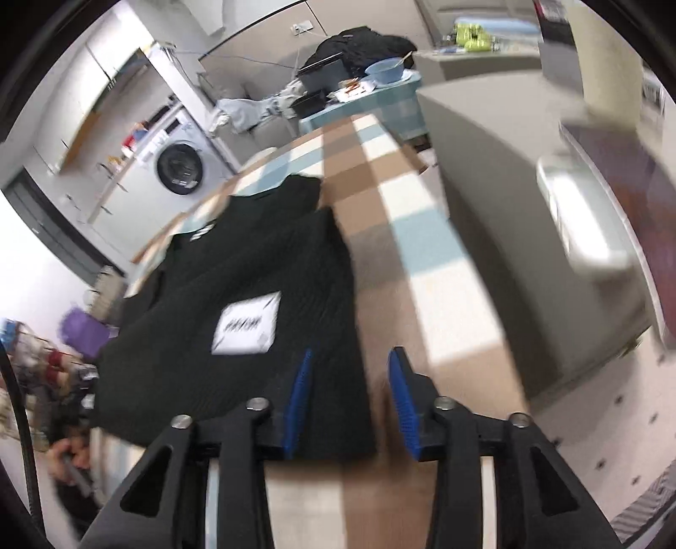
In this picture, how far from the camera is point (295, 465)? Roughly is fine.
=> The depth is 15 cm.
What's the range from the camera to point (415, 404)? Roughly is fine.
=> Roughly 8 cm.
Measure how far point (507, 242) and point (303, 508) are from each other. Roughly is fine.
=> Around 30 cm, point to point.
How far off is point (524, 124) from whoever took this picture? Roughly is fine.
=> Its depth is about 15 cm.
From the camera, how far is point (303, 508)? Roughly is fine.
=> It's about 13 cm away.
Estimate depth: point (422, 477). Roughly is fine.
=> The camera is 11 cm from point (422, 477).
